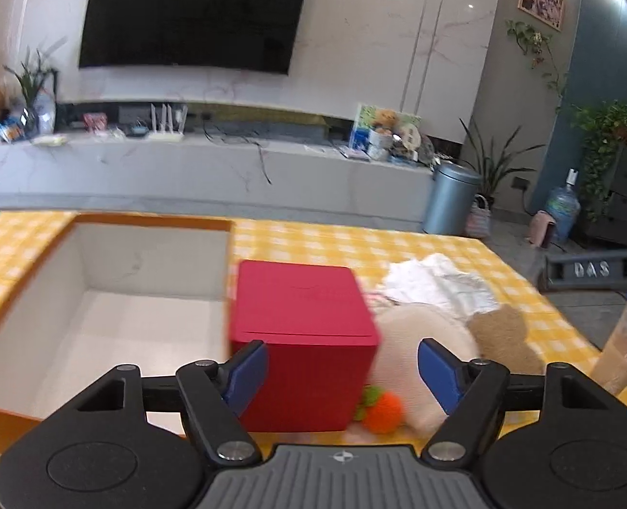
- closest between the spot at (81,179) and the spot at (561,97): spot at (81,179)
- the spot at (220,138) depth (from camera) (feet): 5.8
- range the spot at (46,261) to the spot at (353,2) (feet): 6.3
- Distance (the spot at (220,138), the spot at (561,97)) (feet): 7.6
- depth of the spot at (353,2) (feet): 5.2
